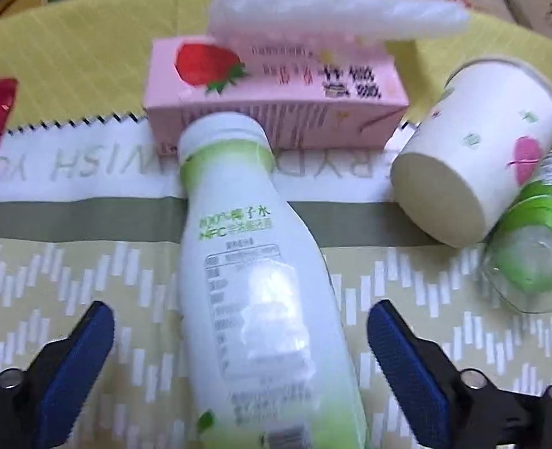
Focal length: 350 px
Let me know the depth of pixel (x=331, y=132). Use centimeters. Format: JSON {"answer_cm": 14.4}
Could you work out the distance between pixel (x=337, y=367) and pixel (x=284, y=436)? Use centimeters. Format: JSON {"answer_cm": 2.3}
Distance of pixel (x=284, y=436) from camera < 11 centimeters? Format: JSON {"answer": true}
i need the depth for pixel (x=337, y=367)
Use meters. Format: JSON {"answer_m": 0.086}
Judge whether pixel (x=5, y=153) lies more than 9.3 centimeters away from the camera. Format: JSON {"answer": true}
